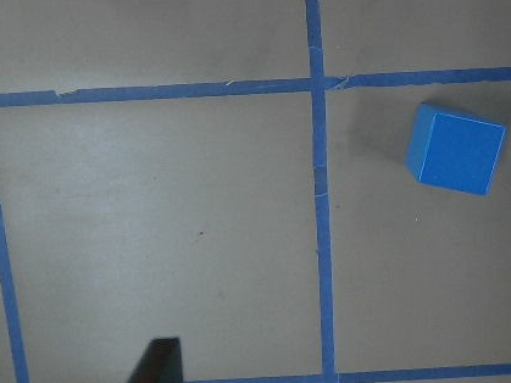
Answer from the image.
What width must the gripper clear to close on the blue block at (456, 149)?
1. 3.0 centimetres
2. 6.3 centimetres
2. 6.3 centimetres
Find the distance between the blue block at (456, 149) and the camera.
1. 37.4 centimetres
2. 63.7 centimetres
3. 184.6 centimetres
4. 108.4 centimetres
1. 37.4 centimetres
